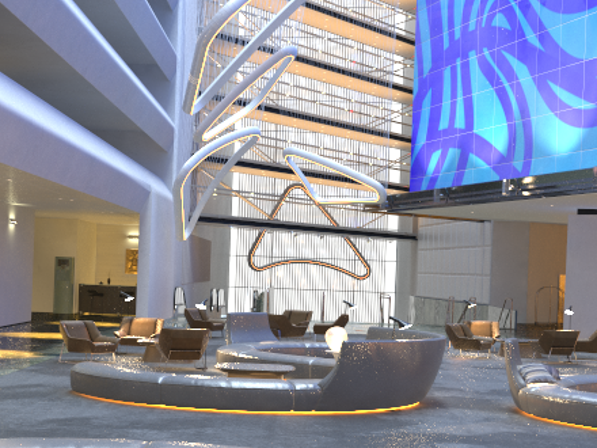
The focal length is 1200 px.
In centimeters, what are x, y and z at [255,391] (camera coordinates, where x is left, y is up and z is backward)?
(55, -215, -1535)

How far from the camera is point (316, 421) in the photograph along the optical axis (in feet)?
48.8

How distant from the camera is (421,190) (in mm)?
41150

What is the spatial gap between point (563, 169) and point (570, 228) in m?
3.53

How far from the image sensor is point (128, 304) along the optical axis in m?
42.5

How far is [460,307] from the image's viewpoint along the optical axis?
2173 inches

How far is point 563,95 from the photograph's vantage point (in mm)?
35517

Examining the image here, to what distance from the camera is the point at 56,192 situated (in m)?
27.4

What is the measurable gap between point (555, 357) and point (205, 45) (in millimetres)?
11239

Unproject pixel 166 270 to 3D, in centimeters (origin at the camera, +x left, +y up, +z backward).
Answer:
(457, -162, -4134)

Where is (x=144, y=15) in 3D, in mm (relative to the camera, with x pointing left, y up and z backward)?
(4447, 5994, -34770)

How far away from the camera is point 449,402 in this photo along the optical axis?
17.8 meters

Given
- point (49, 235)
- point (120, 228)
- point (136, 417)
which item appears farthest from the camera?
point (120, 228)

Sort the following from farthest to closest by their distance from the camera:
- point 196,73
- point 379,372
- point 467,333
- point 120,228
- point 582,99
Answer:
point 120,228, point 582,99, point 196,73, point 467,333, point 379,372

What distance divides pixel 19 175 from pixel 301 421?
9.88 m

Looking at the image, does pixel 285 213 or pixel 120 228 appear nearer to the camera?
pixel 120 228

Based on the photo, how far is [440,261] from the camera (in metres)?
59.6

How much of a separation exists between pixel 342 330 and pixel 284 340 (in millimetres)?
13010

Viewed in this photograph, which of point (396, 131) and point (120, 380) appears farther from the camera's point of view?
point (396, 131)

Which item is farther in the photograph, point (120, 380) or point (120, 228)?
point (120, 228)

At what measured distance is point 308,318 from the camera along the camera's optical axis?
33.1 m

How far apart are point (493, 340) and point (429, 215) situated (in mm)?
20475

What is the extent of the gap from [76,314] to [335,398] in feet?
94.2
